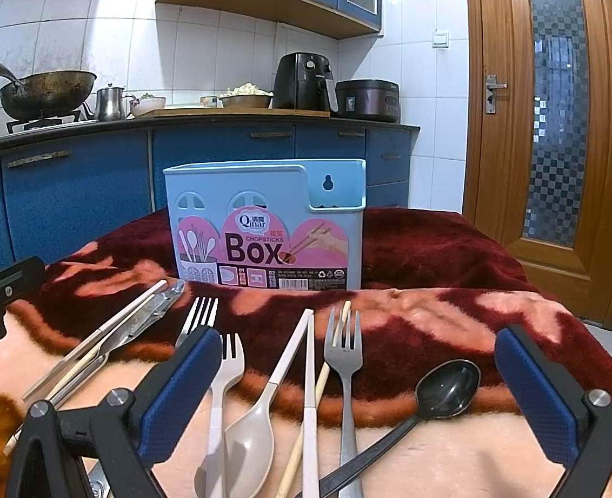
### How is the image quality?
The scene is well lit and mostly clear, with wide-angle distortion.

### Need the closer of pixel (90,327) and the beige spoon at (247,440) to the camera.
the beige spoon at (247,440)

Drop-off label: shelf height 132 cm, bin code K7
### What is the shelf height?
132 cm

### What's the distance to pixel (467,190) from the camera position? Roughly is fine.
1.38 metres

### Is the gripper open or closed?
It's open

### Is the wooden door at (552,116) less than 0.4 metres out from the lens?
no

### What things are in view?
Forks, spoons, chopsticks, a blue plastic box, a patterned blanket, a wok, kitchen appliances, cabinets and a door.

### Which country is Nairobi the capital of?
Kenya

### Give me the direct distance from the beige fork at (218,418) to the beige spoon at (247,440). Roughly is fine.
0.02 metres

